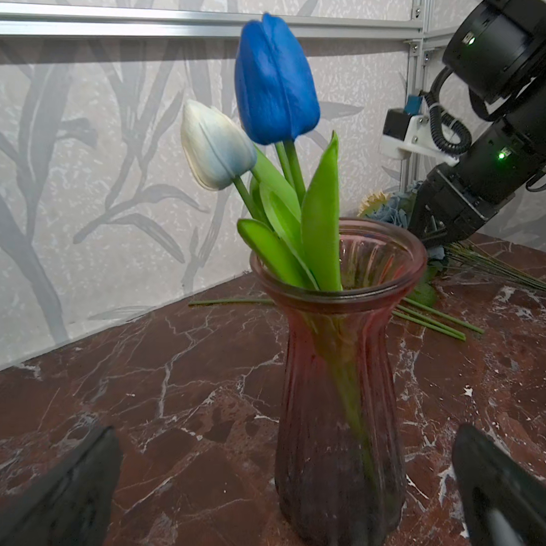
**Flicking between left and right images of a stereo camera here, which would appear to jump more: the vase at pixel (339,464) or the blue tulip at pixel (279,106)?
(A) the vase
(B) the blue tulip**
B

**If something were placed exactly halfway between the white tulip at pixel (218,147) and the vase, would it appear to the right of the white tulip at pixel (218,147)?
(A) yes
(B) no**
A

**If you reflected this image in a mirror held along its bottom edge, would the reflection show the vase to the right or left of the white tulip at pixel (218,147)?
(A) left
(B) right**
B

**Suppose the white tulip at pixel (218,147) and the blue tulip at pixel (279,106) were shifted, keeping their distances from the camera, so it looked straight through both. Which would be at the back, the white tulip at pixel (218,147) or the blue tulip at pixel (279,106)?
(A) the blue tulip
(B) the white tulip**
B

**Reading the picture upward from its lower edge, which comes last, the blue tulip at pixel (279,106) or the vase?
(A) the vase
(B) the blue tulip**
B

